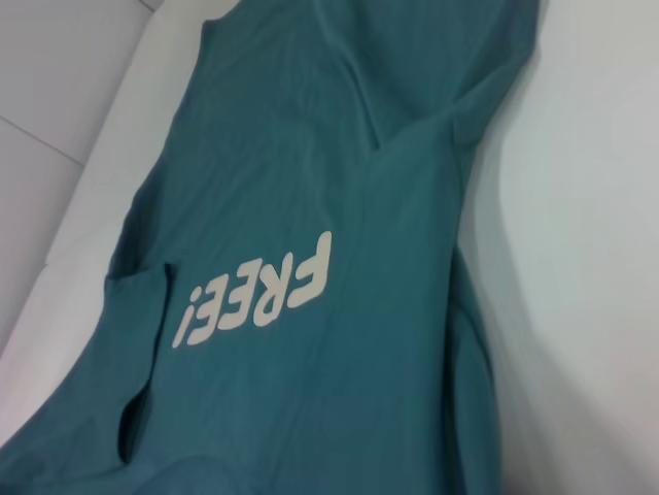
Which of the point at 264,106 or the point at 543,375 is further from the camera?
the point at 264,106

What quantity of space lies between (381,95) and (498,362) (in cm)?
21.8

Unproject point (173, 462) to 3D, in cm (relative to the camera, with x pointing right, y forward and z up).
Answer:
(-10.3, 39.8, -13.4)

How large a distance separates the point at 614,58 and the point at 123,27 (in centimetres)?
115.0

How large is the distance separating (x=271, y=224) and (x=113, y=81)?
2.903 ft

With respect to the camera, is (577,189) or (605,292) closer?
(605,292)

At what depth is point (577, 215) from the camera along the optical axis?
26.3 cm

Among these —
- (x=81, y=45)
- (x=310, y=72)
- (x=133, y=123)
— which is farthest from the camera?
(x=81, y=45)

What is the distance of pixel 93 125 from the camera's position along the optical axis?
1152 mm

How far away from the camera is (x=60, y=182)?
1.09m

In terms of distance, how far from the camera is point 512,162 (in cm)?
30.4

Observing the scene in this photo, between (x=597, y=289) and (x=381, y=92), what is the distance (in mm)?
224

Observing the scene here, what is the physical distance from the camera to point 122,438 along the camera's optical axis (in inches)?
18.27

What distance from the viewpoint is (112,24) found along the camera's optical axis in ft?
4.01

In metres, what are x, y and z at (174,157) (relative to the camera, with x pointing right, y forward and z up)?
(-0.184, 0.714, 0.105)

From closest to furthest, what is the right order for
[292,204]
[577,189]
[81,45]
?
1. [577,189]
2. [292,204]
3. [81,45]

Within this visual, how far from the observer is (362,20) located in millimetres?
499

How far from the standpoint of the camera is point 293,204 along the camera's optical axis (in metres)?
0.45

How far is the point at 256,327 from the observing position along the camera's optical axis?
1.311 ft

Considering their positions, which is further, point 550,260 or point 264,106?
point 264,106

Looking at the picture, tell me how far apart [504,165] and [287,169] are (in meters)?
0.21

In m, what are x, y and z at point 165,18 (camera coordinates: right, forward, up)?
(-0.316, 1.169, 0.430)

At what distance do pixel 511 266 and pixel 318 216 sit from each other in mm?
159
